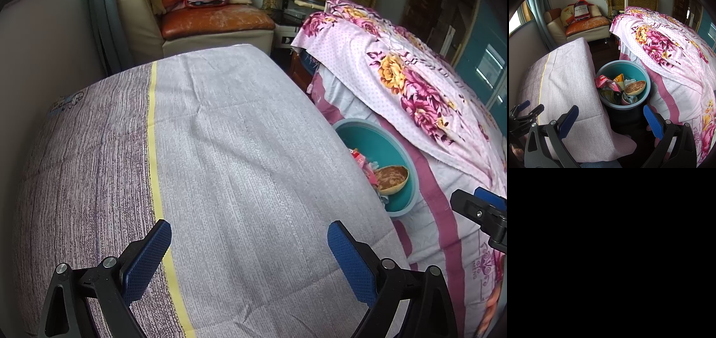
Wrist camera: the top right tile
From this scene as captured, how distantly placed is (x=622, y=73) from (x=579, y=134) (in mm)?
354

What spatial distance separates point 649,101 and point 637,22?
508mm

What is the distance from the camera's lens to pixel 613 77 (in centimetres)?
43.0

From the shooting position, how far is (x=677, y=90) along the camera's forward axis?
0.729 ft

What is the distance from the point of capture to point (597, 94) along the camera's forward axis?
246 millimetres

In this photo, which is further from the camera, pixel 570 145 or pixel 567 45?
pixel 567 45

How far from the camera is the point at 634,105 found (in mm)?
262

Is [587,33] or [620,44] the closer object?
[620,44]

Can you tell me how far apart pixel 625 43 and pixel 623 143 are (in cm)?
54.8

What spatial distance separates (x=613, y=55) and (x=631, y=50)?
0.692 metres

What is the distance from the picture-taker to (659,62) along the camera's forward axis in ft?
0.856

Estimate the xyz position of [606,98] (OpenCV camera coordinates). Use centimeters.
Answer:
(-2.1, 7.1, 36.1)

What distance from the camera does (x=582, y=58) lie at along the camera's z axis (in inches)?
12.75

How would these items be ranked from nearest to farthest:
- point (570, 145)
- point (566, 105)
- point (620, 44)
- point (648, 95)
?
point (570, 145)
point (566, 105)
point (648, 95)
point (620, 44)

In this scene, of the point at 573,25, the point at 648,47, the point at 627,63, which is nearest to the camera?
the point at 648,47

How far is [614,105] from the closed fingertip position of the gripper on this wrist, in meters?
0.148

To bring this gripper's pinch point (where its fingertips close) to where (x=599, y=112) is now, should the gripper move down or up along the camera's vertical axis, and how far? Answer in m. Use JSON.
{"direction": "down", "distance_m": 0.044}

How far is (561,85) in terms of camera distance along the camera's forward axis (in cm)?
26.3

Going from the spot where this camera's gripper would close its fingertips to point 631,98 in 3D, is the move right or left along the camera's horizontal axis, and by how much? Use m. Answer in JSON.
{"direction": "right", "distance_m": 0.089}

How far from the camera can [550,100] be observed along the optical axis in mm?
234

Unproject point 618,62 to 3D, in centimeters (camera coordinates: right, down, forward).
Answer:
(3.8, -10.5, 38.3)

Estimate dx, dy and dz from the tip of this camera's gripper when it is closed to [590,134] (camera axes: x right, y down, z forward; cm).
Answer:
(-5.6, 10.1, 4.8)

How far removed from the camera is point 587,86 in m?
0.252

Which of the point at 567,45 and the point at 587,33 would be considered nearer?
the point at 567,45

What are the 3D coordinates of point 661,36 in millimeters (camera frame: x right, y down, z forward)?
(241, -224, 277)

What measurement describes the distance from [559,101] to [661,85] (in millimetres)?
412

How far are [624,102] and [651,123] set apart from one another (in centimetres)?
27.8
